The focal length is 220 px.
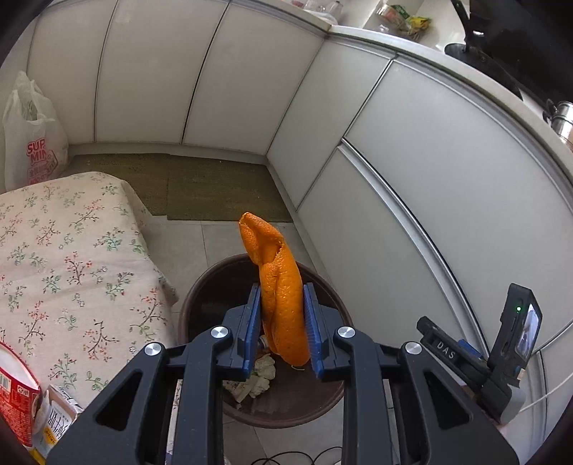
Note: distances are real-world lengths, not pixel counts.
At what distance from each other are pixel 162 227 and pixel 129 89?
53.9 cm

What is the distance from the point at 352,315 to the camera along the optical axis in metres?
0.561

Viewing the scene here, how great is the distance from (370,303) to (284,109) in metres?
0.812

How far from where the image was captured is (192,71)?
56.7 centimetres

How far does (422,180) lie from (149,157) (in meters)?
0.975

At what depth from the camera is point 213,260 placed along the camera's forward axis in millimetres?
632

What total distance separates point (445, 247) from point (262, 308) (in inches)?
16.20

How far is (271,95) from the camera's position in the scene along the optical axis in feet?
2.494

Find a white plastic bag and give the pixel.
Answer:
(32, 136)

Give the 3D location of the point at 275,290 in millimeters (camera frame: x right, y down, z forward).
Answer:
(-4, 26, 106)

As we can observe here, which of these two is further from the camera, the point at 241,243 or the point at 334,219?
the point at 241,243

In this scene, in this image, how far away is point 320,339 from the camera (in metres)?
0.075

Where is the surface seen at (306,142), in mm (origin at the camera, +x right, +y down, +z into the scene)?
(85, -340, 742)

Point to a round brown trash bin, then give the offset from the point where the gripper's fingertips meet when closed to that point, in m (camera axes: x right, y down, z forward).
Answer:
(322, 400), offset (0.056, 0.192, 0.109)

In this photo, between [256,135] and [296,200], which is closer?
[296,200]

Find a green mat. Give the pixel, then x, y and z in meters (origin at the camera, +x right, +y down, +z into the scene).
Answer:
[200, 185], at (-0.323, -0.201, 0.809)

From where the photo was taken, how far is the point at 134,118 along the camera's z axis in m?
0.613

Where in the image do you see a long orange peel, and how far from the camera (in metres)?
[278,282], 0.107 metres

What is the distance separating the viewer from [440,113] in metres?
0.325

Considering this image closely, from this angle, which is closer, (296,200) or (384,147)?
(384,147)

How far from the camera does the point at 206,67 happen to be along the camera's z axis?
576 millimetres
